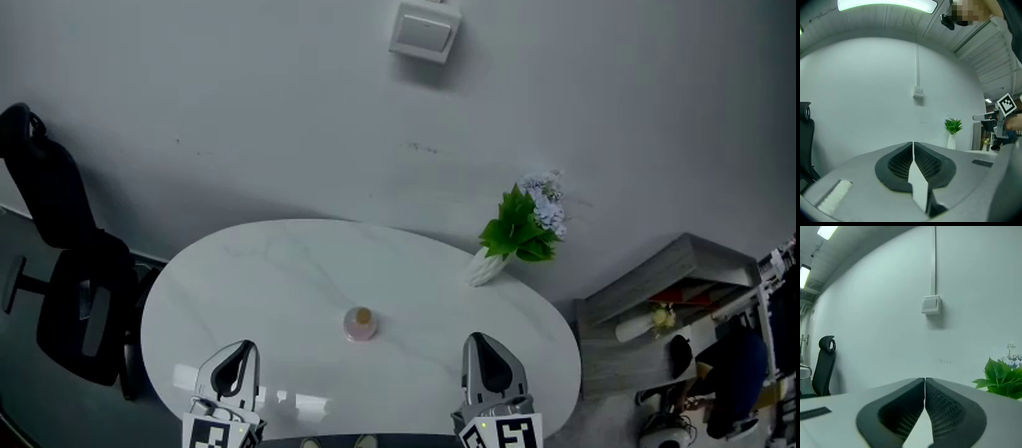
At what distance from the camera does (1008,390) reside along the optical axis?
19.0 centimetres

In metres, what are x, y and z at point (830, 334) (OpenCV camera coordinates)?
(-1.141, -0.017, 1.360)

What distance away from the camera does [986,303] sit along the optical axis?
372mm

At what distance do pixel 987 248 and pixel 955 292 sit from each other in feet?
1.096

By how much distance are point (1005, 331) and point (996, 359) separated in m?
0.121

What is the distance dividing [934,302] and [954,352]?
0.250m

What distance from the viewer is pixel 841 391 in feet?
3.394

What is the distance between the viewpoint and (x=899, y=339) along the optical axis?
623 millimetres

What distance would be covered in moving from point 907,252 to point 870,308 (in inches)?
20.96

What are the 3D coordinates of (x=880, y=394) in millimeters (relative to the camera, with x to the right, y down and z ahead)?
(-22, 41, 72)

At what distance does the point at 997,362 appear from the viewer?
26.0cm

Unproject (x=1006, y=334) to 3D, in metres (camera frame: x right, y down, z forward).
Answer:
(0.378, -0.003, 0.319)

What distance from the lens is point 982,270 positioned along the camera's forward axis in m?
0.379

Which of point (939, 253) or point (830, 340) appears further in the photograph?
point (830, 340)

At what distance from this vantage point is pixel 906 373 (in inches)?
22.54

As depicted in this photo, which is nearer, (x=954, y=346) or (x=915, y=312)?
(x=954, y=346)

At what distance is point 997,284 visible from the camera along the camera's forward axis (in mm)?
342

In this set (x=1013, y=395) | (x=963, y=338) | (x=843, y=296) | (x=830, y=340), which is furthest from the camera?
(x=843, y=296)

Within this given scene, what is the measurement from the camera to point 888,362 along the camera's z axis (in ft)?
2.155

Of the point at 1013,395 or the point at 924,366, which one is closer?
the point at 1013,395

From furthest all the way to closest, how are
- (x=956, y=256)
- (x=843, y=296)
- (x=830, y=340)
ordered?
1. (x=843, y=296)
2. (x=830, y=340)
3. (x=956, y=256)

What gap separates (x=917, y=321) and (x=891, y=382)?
39.6 cm

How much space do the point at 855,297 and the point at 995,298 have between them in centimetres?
120.6
